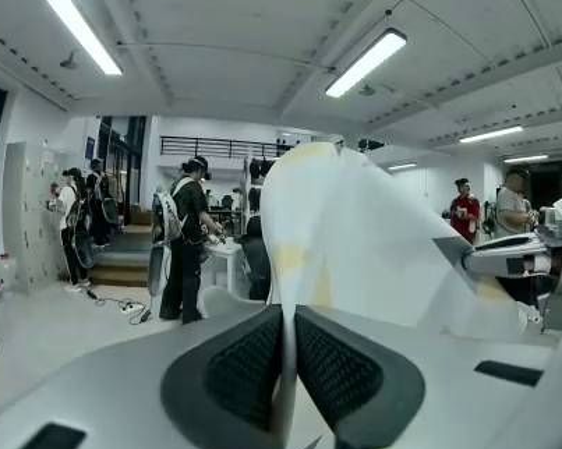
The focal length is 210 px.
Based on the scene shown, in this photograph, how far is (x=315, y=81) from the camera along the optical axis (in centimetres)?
252.8

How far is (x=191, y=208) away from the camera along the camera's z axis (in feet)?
5.95

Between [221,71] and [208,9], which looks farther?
[221,71]

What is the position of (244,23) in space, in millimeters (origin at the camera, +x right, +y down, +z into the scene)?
(-372, -1876, 1455)

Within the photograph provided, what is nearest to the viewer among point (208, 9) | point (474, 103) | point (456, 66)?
point (208, 9)

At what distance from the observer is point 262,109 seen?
134.33 inches

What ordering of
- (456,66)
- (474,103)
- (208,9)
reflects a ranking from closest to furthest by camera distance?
(208,9), (456,66), (474,103)

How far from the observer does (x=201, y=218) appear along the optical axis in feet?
6.20

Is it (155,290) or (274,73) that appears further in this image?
(274,73)

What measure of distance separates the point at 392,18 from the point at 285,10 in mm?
990

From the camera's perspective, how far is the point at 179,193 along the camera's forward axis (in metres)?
1.76

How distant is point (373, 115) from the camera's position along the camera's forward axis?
138.35 inches

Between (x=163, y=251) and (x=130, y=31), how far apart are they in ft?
6.70

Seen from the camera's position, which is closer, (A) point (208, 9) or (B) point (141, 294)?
(A) point (208, 9)

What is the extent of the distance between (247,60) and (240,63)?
11.1cm

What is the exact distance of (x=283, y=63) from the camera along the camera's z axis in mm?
2136

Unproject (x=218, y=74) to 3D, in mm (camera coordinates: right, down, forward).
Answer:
(-866, -1970, 2344)

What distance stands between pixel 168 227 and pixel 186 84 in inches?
88.15

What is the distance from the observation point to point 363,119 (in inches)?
147.67

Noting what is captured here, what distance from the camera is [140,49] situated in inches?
58.82

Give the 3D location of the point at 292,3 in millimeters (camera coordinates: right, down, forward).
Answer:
(69, -1848, 1214)

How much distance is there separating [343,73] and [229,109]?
7.212 feet

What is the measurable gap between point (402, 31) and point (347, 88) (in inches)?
33.03
